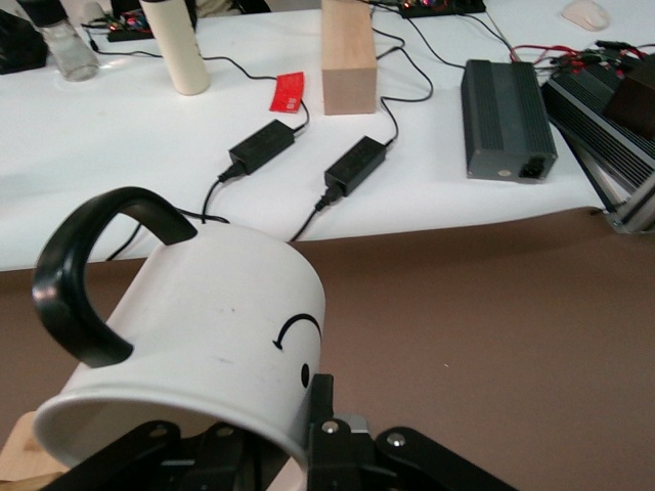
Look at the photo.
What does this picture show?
A black gripper holds a tilted white mug with a black handle and a drawn face over a brown surface, with a white table of power adapters, cables and other electronics behind it.
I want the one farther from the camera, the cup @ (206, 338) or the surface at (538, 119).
The surface at (538, 119).
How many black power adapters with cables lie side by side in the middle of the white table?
There are two.
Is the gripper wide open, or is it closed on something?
It is closed on the rim of a white mug.
